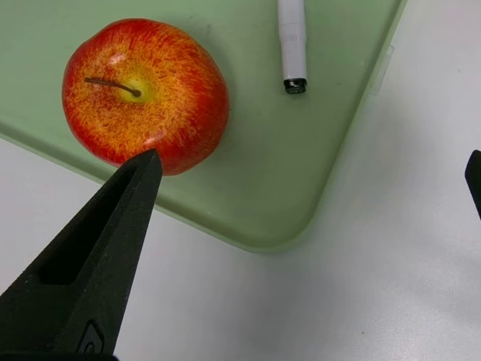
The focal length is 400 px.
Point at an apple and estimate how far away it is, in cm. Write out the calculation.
Location: (146, 102)
Edges: (63, 78), (228, 111)
Size in pixels = √((228 - 63)² + (111 - 78)²) = 168 px
Real size ≈ 7.9 cm
Depth = focal length · real size / size in pixels = 400 · 7.9 / 168 = 18.8 cm
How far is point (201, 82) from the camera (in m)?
0.186
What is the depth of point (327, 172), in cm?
23.3
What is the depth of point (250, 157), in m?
0.241
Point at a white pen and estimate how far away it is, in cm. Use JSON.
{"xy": [294, 9], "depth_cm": 22.7}
